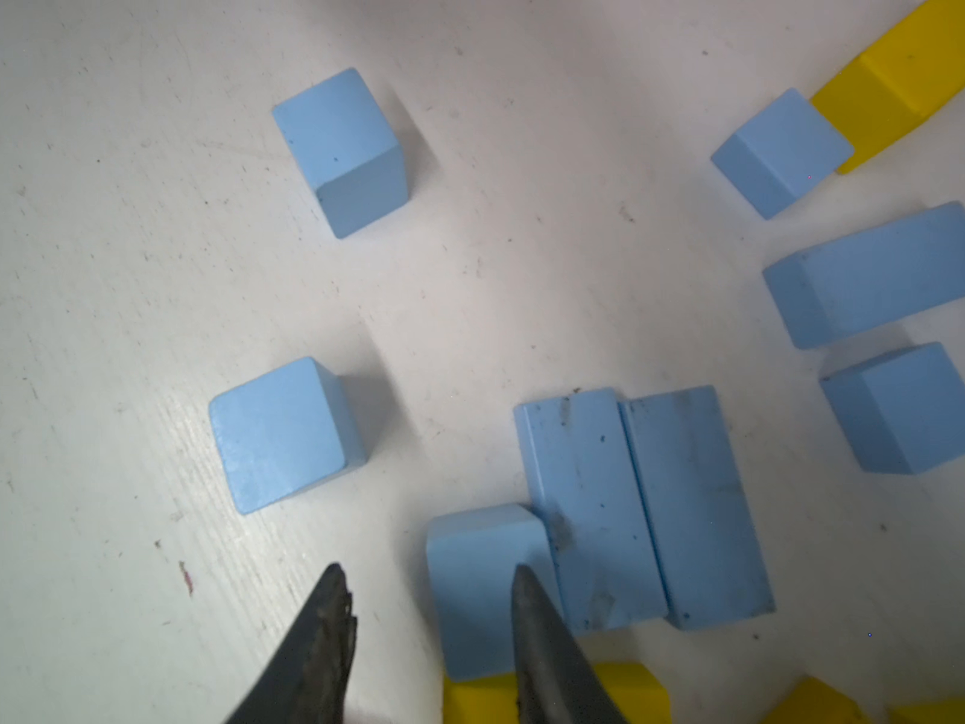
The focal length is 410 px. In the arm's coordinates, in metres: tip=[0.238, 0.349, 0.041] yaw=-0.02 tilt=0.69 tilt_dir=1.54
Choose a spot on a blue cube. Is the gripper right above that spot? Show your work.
Blue cube: at (338, 131)
Spot straight below the gripper: (434, 581)
Error right in the image ≈ -0.030 m
Error up in the image ≈ 0.118 m
Image right, in the arm's axes = (cos(yaw), sin(yaw)) = (cos(-0.02), sin(-0.02)) = (1.000, -0.020)
Image up, in the arm's axes = (-sin(yaw), cos(yaw)) = (0.020, 1.000)
Move = error right · image right + error up · image up = -0.030 · (1.000, -0.020) + 0.118 · (0.020, 1.000) = (-0.028, 0.119) m
Goal = tip + move = (0.238, 0.349) + (-0.028, 0.119) = (0.210, 0.468) m
Distance to move = √((-0.028)² + 0.119²) = 0.122 m
Lined up (within 0.02 m)? 0.122 ≥ 0.02, so no
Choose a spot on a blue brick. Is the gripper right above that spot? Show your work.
Blue brick: at (570, 433)
Spot straight below the gripper: (434, 581)
Error right in the image ≈ 0.041 m
Error up in the image ≈ 0.036 m
Image right, in the arm's axes = (cos(yaw), sin(yaw)) = (cos(-0.02), sin(-0.02)) = (1.000, -0.020)
Image up, in the arm's axes = (-sin(yaw), cos(yaw)) = (0.020, 1.000)
Move = error right · image right + error up · image up = 0.041 · (1.000, -0.020) + 0.036 · (0.020, 1.000) = (0.042, 0.035) m
Goal = tip + move = (0.238, 0.349) + (0.042, 0.035) = (0.280, 0.384) m
Distance to move = √(0.042² + 0.035²) = 0.055 m
Lined up (within 0.02 m)? 0.055 ≥ 0.02, so no
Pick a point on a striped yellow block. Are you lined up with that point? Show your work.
Striped yellow block: at (896, 84)
Spot straight below the gripper: (434, 581)
Error right in the image ≈ 0.147 m
Error up in the image ≈ 0.138 m
Image right, in the arm's axes = (cos(yaw), sin(yaw)) = (cos(-0.02), sin(-0.02)) = (1.000, -0.020)
Image up, in the arm's axes = (-sin(yaw), cos(yaw)) = (0.020, 1.000)
Move = error right · image right + error up · image up = 0.147 · (1.000, -0.020) + 0.138 · (0.020, 1.000) = (0.150, 0.135) m
Goal = tip + move = (0.238, 0.349) + (0.150, 0.135) = (0.388, 0.484) m
Distance to move = √(0.150² + 0.135²) = 0.202 m
Lined up (within 0.02 m)? 0.202 ≥ 0.02, so no
